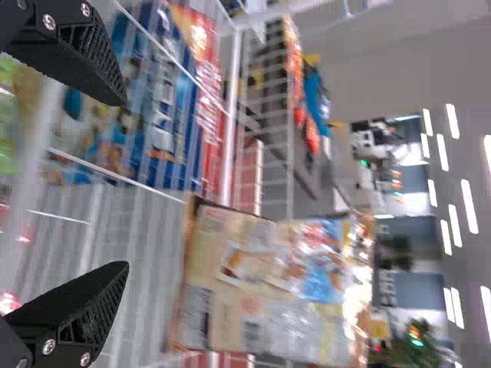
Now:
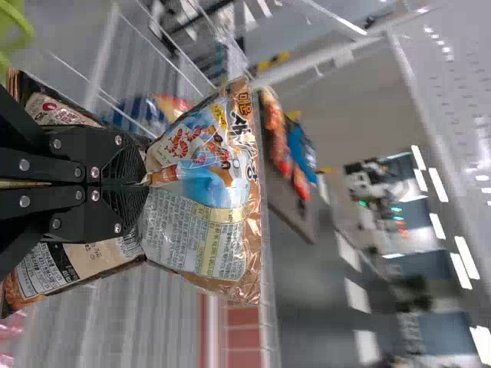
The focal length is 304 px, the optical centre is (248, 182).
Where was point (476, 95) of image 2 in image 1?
out of view
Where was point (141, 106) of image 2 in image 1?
[151, 17]
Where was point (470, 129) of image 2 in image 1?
out of view
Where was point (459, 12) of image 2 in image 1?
out of view
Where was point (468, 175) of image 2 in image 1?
out of view
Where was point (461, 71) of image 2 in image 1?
out of view
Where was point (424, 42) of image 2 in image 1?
out of view
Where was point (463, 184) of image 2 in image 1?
out of view
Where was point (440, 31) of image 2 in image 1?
out of view
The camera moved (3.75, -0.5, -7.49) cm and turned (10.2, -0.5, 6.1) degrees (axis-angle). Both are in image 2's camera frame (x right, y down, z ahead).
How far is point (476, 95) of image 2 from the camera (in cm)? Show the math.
In image 1: out of view, so can't triangulate
Depth by eye ≈ 38.3 cm
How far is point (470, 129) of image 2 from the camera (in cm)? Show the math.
In image 1: out of view, so can't triangulate
Depth by eye ≈ 37.0 cm
